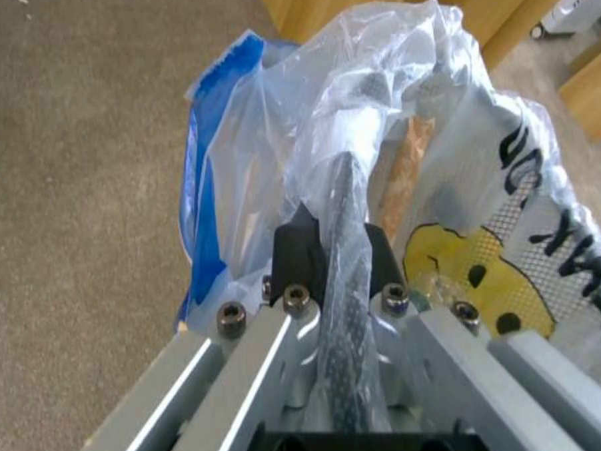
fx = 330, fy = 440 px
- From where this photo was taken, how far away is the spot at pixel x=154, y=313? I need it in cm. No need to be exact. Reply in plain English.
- Along the camera's viewing axis, the spot at pixel x=154, y=313 is 45cm out.
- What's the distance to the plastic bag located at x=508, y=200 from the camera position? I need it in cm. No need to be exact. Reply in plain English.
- Seen from the camera, the plastic bag located at x=508, y=200 lies at a depth of 20cm.
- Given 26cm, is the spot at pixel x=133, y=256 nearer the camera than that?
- No.
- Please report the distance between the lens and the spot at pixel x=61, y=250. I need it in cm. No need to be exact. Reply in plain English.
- The spot at pixel x=61, y=250 is at a depth of 43cm.
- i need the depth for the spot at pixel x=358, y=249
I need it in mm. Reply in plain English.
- From the lens, the spot at pixel x=358, y=249 is about 102mm away.
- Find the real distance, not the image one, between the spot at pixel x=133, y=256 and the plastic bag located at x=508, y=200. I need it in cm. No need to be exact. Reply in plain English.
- The spot at pixel x=133, y=256 and the plastic bag located at x=508, y=200 sit about 46cm from each other.
